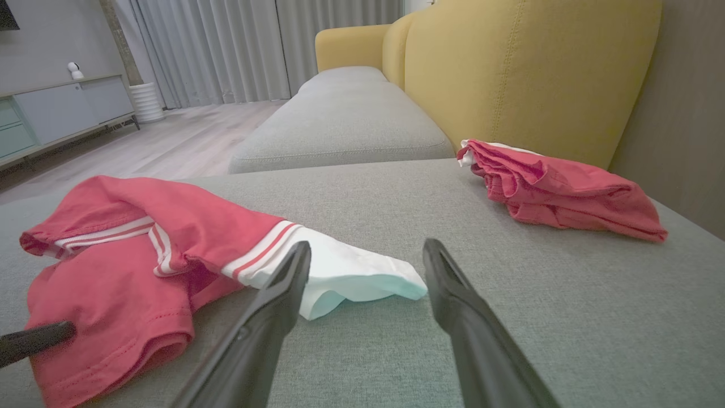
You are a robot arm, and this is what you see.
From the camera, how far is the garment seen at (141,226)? Roughly 0.237 meters.
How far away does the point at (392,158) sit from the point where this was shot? Estimated at 0.650 meters.
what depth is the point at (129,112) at Roughly 2.602 meters.
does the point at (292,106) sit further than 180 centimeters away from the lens Nope.
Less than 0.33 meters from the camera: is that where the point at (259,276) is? Yep.
